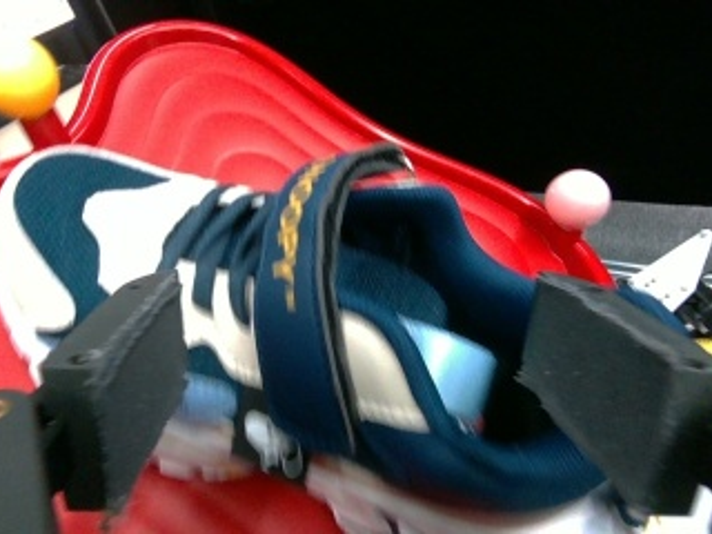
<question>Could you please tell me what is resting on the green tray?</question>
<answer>The tray is red; a shoe rests on it.</answer>
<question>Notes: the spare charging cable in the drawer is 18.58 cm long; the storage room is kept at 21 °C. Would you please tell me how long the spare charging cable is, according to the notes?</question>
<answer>According to the notes, the spare charging cable is 18.58 cm long.</answer>
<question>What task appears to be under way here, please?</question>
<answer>Possibly gripping or handling a shoe.</answer>
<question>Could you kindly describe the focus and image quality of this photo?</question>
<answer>The image is somewhat soft and blurry, with a very dark background behind the brighter objects.</answer>
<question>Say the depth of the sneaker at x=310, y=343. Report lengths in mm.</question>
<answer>105</answer>
